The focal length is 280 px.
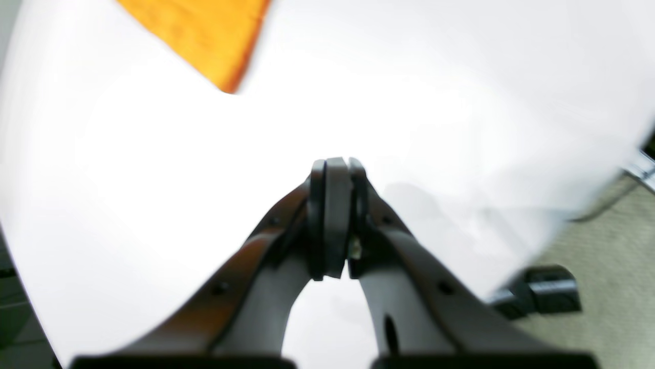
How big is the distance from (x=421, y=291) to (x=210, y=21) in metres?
0.302

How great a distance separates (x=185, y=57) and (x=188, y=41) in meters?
0.016

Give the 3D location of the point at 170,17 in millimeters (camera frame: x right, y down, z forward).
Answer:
(-168, -176, 284)

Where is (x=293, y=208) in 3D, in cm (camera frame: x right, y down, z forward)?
(-1.3, 0.7, 9.1)

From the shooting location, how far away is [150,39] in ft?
0.974

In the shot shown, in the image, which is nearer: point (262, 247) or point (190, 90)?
point (262, 247)

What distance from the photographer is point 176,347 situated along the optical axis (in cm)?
4.8

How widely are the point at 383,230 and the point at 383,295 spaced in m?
0.020

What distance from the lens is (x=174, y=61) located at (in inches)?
11.33

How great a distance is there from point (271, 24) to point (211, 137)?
0.122 meters

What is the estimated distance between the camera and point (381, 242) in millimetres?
79

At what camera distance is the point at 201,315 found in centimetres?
5.5

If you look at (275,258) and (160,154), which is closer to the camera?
(275,258)

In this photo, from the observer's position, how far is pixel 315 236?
0.091 meters

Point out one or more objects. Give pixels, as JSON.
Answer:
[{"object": "black fitting", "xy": [548, 294]}]

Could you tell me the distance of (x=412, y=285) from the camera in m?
0.063

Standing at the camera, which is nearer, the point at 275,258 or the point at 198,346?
the point at 198,346

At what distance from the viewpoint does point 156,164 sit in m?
0.317
